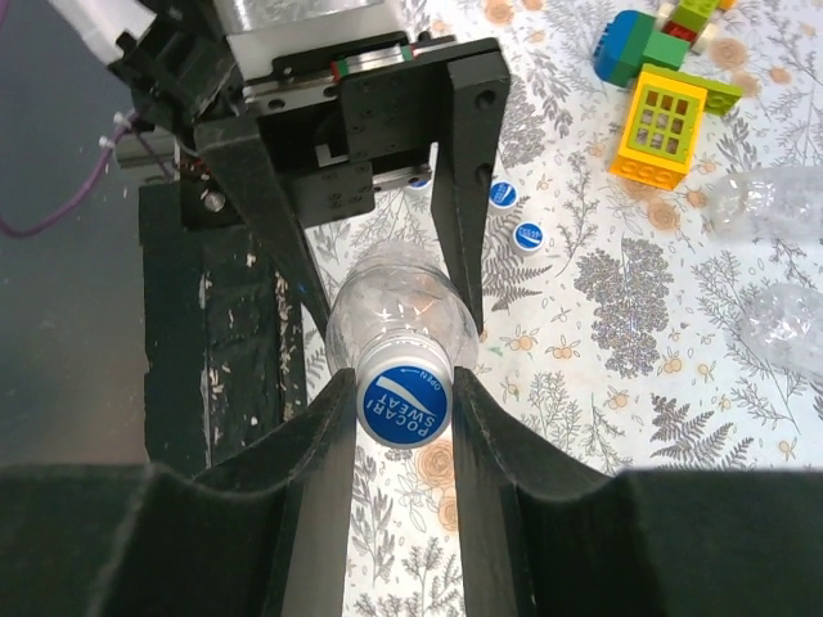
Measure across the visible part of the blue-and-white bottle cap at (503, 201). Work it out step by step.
Physical size ≈ 3.1 cm
Endpoints: (503, 180), (503, 214)
Size in pixels = 214 - 180 = 34 px
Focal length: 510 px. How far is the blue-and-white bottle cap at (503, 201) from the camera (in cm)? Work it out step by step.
Depth = focal length × physical size / size in pixels = 510 × 3.1 / 34 = 46.5 cm
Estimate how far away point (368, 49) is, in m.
0.177
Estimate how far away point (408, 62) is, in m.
0.175
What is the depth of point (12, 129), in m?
0.514
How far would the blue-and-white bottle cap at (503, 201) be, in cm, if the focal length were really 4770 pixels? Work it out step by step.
Depth = focal length × physical size / size in pixels = 4770 × 3.1 / 34 = 434.9 cm
